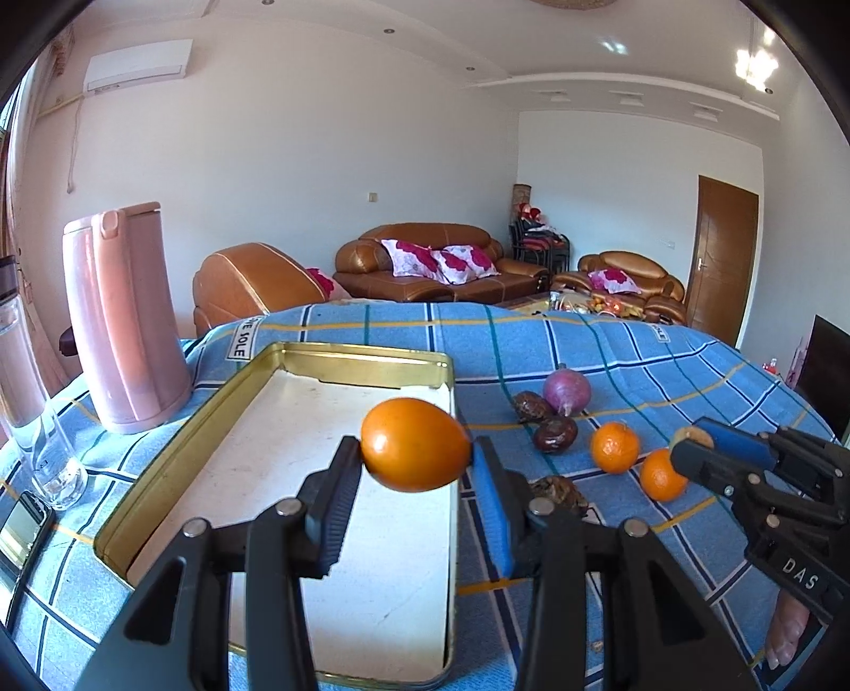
Query: Horizontally, relative to the large orange fruit at [414, 447], is the gold tin tray at [152, 497] left or right in the picture?
Result: left
Query: Which direction, right or left, would a robot push the blue plaid cloth at [656, 380] to get it to the gold tin tray at [152, 497]?
Result: left
Query: So to get the blue plaid cloth at [656, 380] to the gold tin tray at [152, 497], are we moving it closer to the camera or farther from the camera?
Result: closer
Query: Relative to the large orange fruit at [414, 447], is the blue plaid cloth at [656, 380] closer to or farther from the camera?
Result: farther
Query: Is the large orange fruit at [414, 447] too wide to fit between gripper fingers that open to 20 millimetres?
Result: yes
Query: To get to the gold tin tray at [152, 497], what vertical direction in the photo does the blue plaid cloth at [656, 380] need to move in?
Result: down
